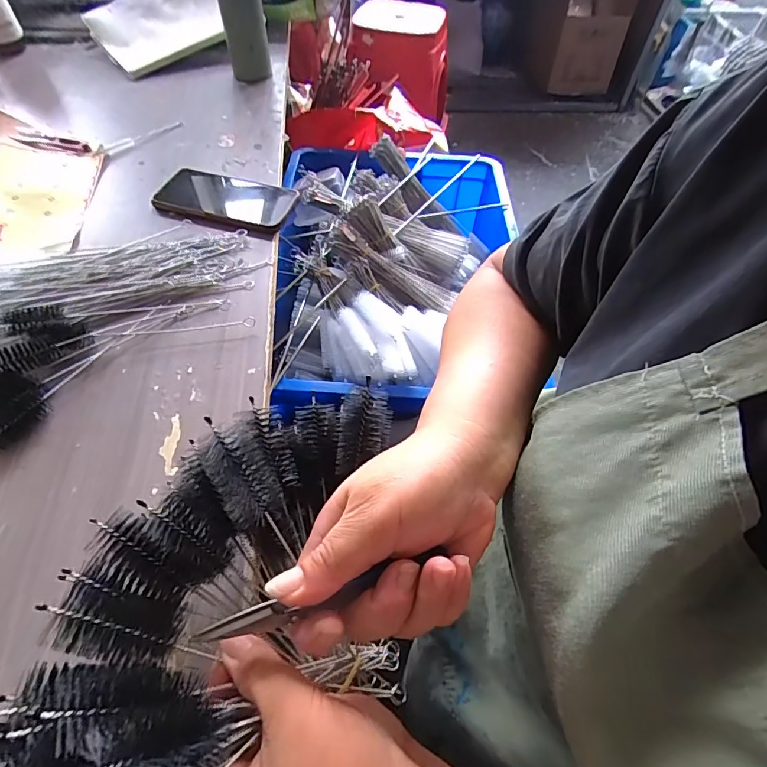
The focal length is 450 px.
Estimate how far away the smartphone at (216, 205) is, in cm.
54.5
